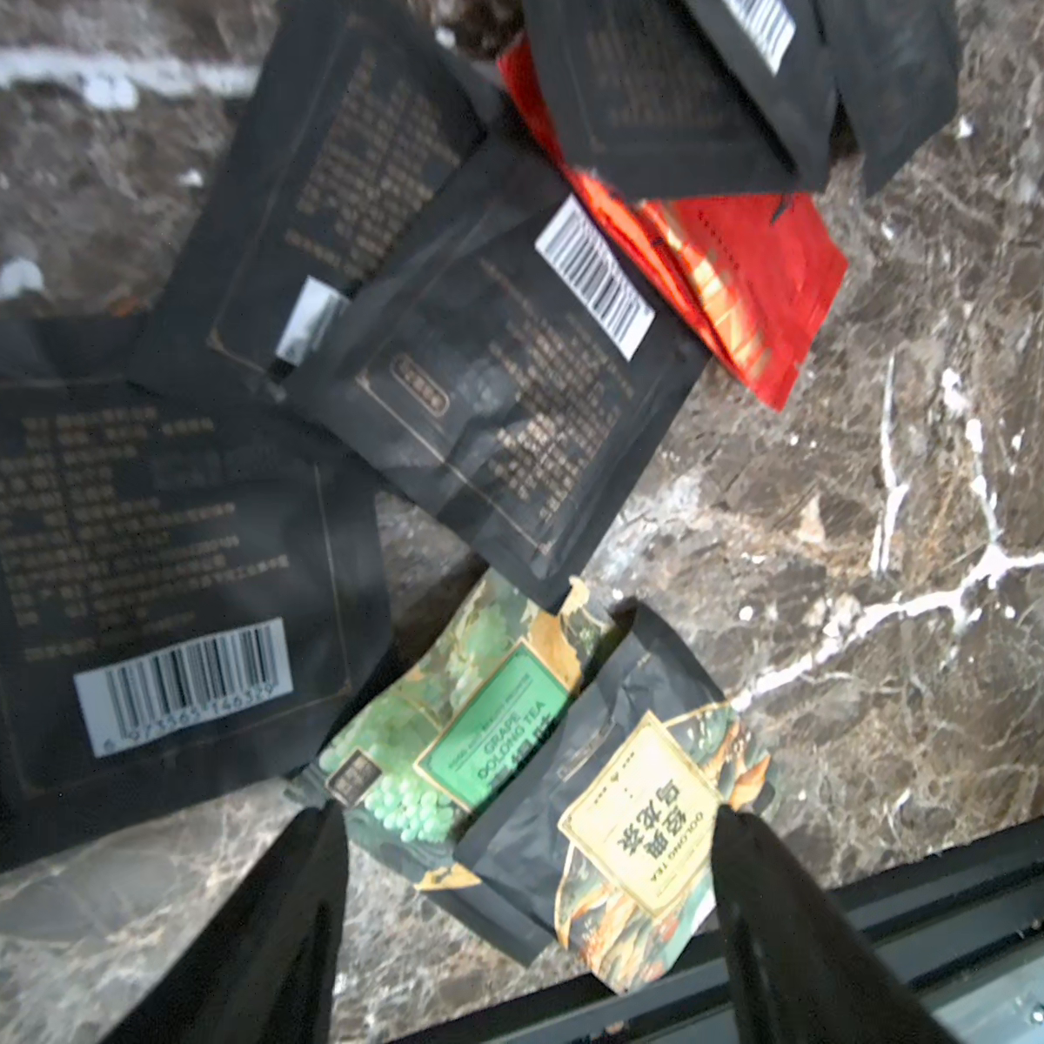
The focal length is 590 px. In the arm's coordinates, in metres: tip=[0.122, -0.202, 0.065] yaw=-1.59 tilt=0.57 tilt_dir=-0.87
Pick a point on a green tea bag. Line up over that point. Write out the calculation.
Green tea bag: pixel (445, 750)
Where the gripper would land: (453, 713)
Gap right in the image ≈ -0.003 m
Gap up in the image ≈ -0.008 m
Image right, in the arm's axes = (cos(yaw), sin(yaw)) = (cos(-1.59), sin(-1.59)) = (-0.019, -1.000)
Image up, in the arm's axes = (-sin(yaw), cos(yaw)) = (1.000, -0.019)
Move = gap right × image right + gap up × image up = -0.003 × (-0.019, -1.000) + (-0.008) × (1.000, -0.019) = (-0.008, 0.003) m
New position = tip + move = (0.122, -0.202) + (-0.008, 0.003) = (0.114, -0.199) m
Length of the move = √((-0.008)² + 0.003²) = 0.009 m
Lined up before moving (within 0.02 m)? 0.009 < 0.02, so yes
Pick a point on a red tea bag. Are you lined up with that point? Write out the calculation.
Red tea bag: pixel (726, 279)
Where the gripper would land: (453, 713)
Gap right in the image ≈ 0.068 m
Gap up in the image ≈ 0.098 m
Image right, in the arm's axes = (cos(yaw), sin(yaw)) = (cos(-1.59), sin(-1.59)) = (-0.019, -1.000)
Image up, in the arm's axes = (-sin(yaw), cos(yaw)) = (1.000, -0.019)
Move = gap right × image right + gap up × image up = 0.068 × (-0.019, -1.000) + 0.098 × (1.000, -0.019) = (0.097, -0.070) m
New position = tip + move = (0.122, -0.202) + (0.097, -0.070) = (0.219, -0.272) m
Length of the move = √(0.097² + (-0.070)²) = 0.120 m
Lined up (within 0.02 m)? 0.120 ≥ 0.02, so no
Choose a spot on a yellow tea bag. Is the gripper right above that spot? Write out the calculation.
Yellow tea bag: pixel (636, 833)
Where the gripper would land: (453, 713)
Gap right in the image ≈ 0.050 m
Gap up in the image ≈ -0.041 m
Image right, in the arm's axes = (cos(yaw), sin(yaw)) = (cos(-1.59), sin(-1.59)) = (-0.019, -1.000)
Image up, in the arm's axes = (-sin(yaw), cos(yaw)) = (1.000, -0.019)
Move = gap right × image right + gap up × image up = 0.050 × (-0.019, -1.000) + (-0.041) × (1.000, -0.019) = (-0.042, -0.049) m
New position = tip + move = (0.122, -0.202) + (-0.042, -0.049) = (0.080, -0.251) m
Length of the move = √((-0.042)² + (-0.049)²) = 0.065 m
Lined up (within 0.02 m)? 0.065 ≥ 0.02, so no
